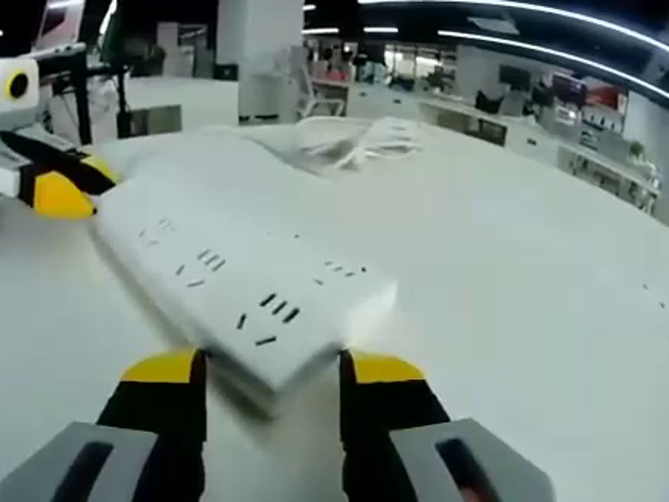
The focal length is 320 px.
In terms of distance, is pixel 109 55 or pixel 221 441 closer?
pixel 221 441

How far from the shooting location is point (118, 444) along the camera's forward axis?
0.169 ft

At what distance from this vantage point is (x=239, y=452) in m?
0.095

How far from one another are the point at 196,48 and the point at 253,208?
16.634ft

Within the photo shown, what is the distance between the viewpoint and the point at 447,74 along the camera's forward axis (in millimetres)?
3950

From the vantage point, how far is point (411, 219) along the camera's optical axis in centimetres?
28.9

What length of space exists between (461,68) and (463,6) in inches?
37.52

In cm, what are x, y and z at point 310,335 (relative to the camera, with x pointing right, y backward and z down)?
(-0.8, -11.8, 3.2)

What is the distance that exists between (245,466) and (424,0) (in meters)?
5.233

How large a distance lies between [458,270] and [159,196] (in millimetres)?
216

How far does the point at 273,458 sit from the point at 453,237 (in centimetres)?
22.7

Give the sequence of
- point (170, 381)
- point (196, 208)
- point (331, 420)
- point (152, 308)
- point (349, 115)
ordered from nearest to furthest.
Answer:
point (170, 381)
point (331, 420)
point (152, 308)
point (196, 208)
point (349, 115)

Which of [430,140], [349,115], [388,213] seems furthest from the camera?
[349,115]

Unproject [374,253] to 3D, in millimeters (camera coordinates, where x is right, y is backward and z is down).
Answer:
(28, -228, 2)

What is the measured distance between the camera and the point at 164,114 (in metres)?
1.576

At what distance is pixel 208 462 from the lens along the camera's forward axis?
8.8 centimetres

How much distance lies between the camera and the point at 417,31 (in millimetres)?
3915

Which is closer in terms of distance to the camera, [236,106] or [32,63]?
[32,63]

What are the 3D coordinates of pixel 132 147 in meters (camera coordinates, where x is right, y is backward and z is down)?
(-0.292, -0.390, -0.149)

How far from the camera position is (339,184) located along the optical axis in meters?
0.342

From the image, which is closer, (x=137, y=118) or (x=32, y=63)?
(x=32, y=63)

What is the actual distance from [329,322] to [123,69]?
5.336 ft

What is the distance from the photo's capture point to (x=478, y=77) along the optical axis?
3.707 metres
